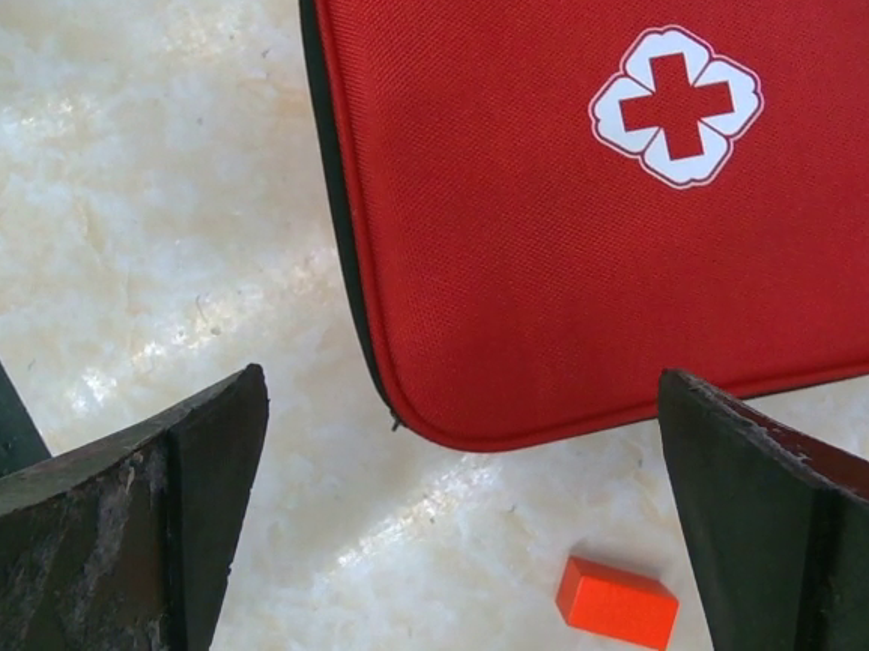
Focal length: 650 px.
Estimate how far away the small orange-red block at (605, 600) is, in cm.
30.0
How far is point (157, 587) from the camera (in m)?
0.096
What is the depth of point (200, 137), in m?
0.314
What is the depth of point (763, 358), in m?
0.240
